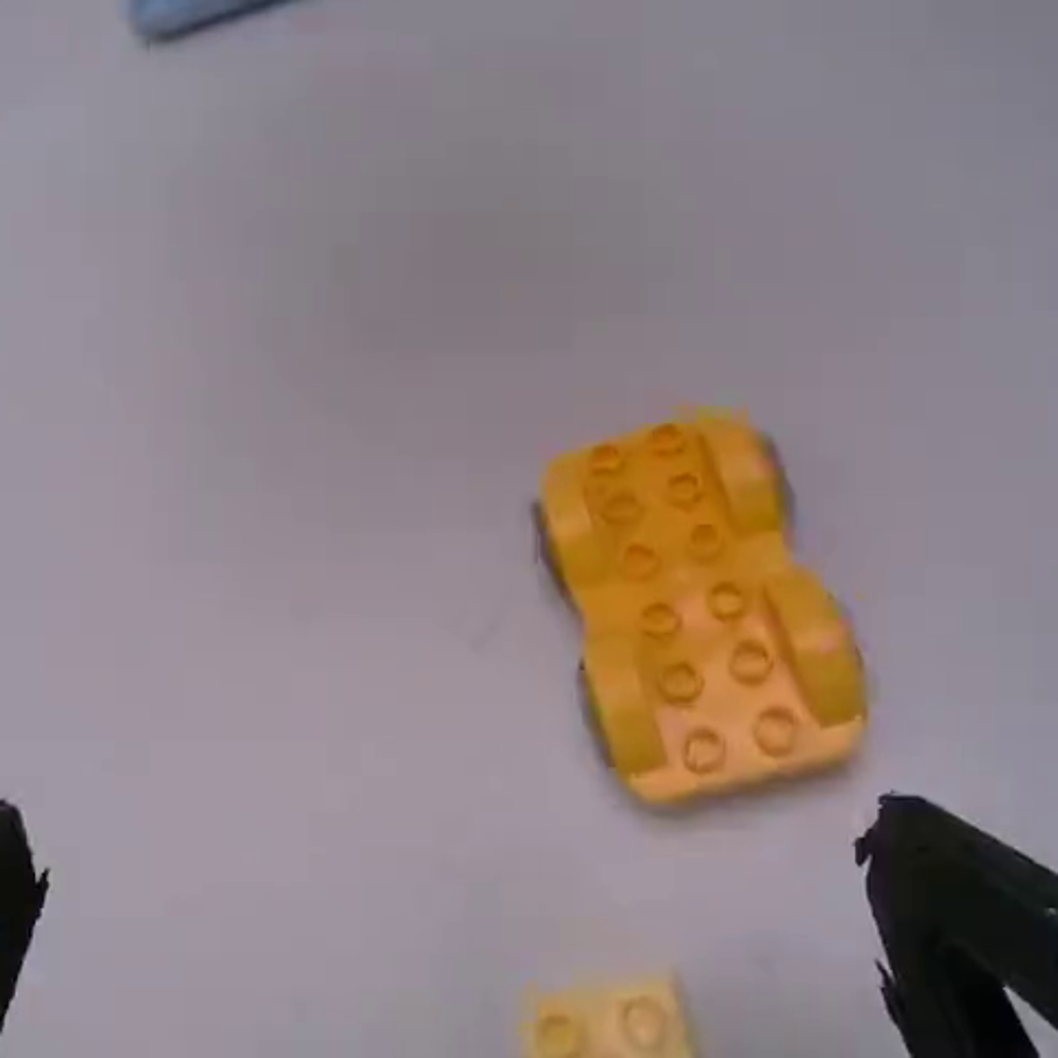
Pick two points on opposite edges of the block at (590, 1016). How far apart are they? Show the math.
Actual size ≈ 3.3 cm
Endpoints: (523, 1016), (686, 1016)
Size in pixels = 686 - 523 = 163 px
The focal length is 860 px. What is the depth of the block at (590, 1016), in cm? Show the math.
Depth = focal length · actual size / size in pixels = 860 · 3.3 / 163 = 17.4 cm
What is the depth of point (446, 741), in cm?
22.8
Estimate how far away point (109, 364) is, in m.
0.346
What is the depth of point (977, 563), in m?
0.210
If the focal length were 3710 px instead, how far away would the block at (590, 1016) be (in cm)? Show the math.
Depth = focal length · actual size / size in pixels = 3710 · 3.3 / 163 = 75.1 cm
